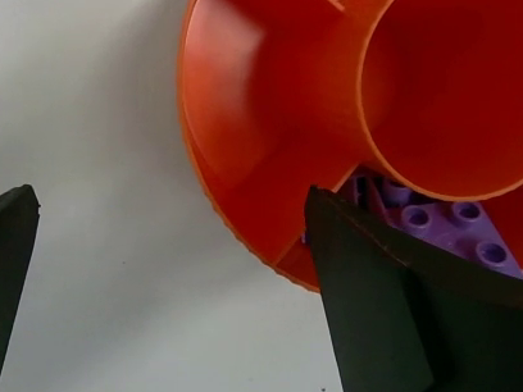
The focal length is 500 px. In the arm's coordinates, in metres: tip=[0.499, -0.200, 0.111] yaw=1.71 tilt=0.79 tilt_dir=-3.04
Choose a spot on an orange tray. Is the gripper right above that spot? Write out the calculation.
Orange tray: at (319, 90)
Where the gripper would land: (170, 158)
Error right in the image: about 0.049 m
Error up in the image: about 0.032 m
Image right, in the arm's axes = (cos(yaw), sin(yaw)) = (cos(1.71), sin(1.71)) = (-0.139, 0.990)
Image up, in the arm's axes = (-sin(yaw), cos(yaw)) = (-0.990, -0.139)
Move = error right * image right + error up * image up = 0.049 * (-0.139, 0.990) + 0.032 * (-0.990, -0.139) = (-0.038, 0.044) m
Target = tip + move = (0.499, -0.200) + (-0.038, 0.044) = (0.461, -0.156) m
Distance to move = sqrt((-0.038)^2 + 0.044^2) = 0.058 m
Lined up (within 0.02 m)? 0.058 >= 0.02, so no
